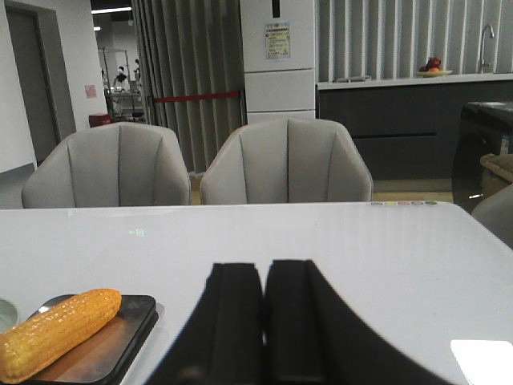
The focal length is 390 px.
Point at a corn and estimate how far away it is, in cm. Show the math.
Location: (49, 334)
Edges: (46, 311), (67, 351)
Size in the image = √((67 − 46)² + (351 − 311)²) = 45 px
Physical size ≈ 4.3 cm
Distance = focal length × physical size / size in the image = 390 × 4.3 / 45 = 37.3 cm
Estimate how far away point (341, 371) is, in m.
0.067
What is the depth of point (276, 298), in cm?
9.8
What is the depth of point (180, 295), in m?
0.542
